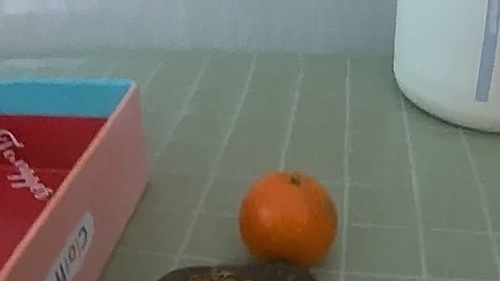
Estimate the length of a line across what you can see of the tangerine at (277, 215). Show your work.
Real size ≈ 4.1 cm
Endpoints: (240, 209), (336, 225)
Size in the image = √((336 − 240)² + (225 − 209)²) = 97 px
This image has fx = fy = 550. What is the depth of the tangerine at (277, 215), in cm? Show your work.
Depth = focal length × real size ÷ size in the image = 550 × 4.1 ÷ 97 = 23.2 cm
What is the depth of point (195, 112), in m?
0.362
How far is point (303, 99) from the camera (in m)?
0.366
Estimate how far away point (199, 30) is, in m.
0.465
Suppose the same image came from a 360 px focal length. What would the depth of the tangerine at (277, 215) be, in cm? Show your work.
Depth = focal length × real size ÷ size in the image = 360 × 4.1 ÷ 97 = 15.2 cm
